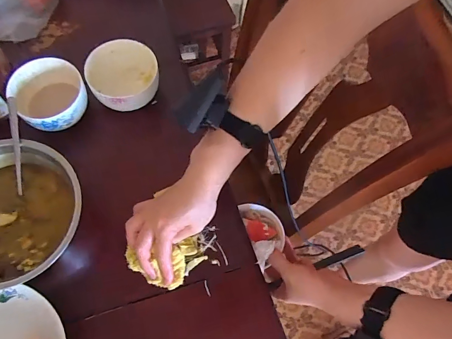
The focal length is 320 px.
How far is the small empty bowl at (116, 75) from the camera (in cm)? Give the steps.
Endpoints: (83, 75), (158, 75)
Real span ≈ 11.5 cm
Span in the image = 158 − 83 = 75 px
Distance = focal length × real span ÷ span in the image = 320 × 11.5 ÷ 75 = 49.1 cm
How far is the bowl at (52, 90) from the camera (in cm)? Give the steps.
Endpoints: (5, 94), (87, 95)
Real span ≈ 12.4 cm
Span in the image = √((87 − 5)² + (95 − 94)²) = 82 px
Distance = focal length × real span ÷ span in the image = 320 × 12.4 ÷ 82 = 48.4 cm
